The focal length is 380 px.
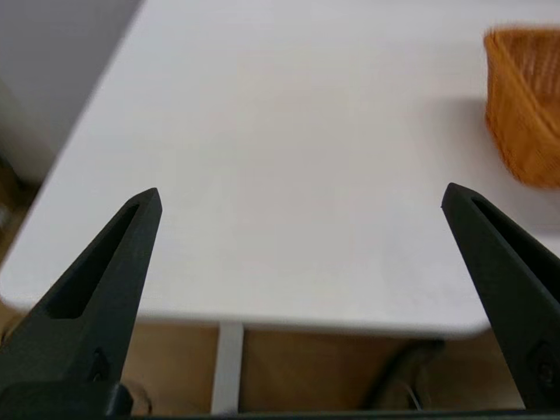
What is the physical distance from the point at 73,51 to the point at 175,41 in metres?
0.369

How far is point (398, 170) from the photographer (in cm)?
40.1

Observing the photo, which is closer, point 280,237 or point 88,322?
point 88,322

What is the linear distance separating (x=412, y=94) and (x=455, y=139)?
86mm

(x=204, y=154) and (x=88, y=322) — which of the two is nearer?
(x=88, y=322)

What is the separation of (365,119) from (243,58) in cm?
19.1

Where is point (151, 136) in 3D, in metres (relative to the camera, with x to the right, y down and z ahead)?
(-0.142, -0.081, 0.416)

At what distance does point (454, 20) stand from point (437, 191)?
370mm

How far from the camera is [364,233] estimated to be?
0.352m

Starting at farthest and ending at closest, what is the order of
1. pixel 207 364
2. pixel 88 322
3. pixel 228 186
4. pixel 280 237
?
pixel 207 364 → pixel 228 186 → pixel 280 237 → pixel 88 322

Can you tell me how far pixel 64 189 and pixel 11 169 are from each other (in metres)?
0.904

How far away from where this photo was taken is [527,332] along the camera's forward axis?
0.082m

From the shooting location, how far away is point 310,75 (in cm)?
49.4

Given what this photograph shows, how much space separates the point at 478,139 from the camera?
1.426 ft

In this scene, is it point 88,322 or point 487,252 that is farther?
point 487,252

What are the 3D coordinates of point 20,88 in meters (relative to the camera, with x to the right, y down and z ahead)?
(-0.580, -0.272, 0.837)

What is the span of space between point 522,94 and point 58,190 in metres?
0.445

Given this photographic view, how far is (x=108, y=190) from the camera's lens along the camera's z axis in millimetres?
370

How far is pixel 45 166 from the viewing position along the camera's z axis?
1053mm

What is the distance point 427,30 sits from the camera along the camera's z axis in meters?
0.574

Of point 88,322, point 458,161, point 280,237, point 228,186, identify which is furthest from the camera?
point 458,161

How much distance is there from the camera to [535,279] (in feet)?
0.267

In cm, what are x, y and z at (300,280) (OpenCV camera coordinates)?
(1.7, 6.0, 32.1)
